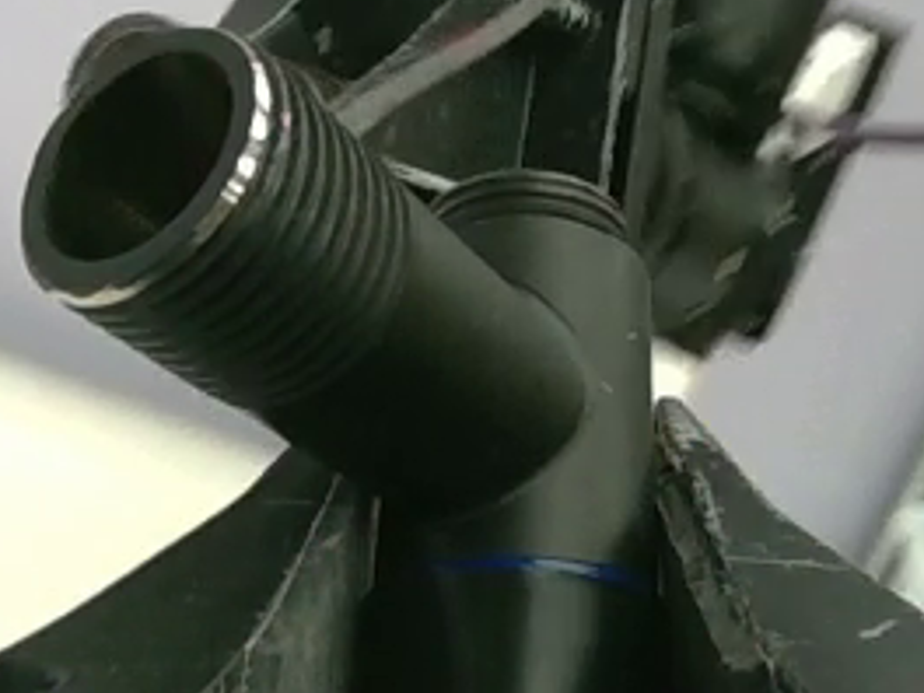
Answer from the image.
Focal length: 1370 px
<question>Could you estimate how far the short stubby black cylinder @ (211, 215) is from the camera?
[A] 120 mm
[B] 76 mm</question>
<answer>[B] 76 mm</answer>
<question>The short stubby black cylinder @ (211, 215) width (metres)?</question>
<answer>0.018 m</answer>
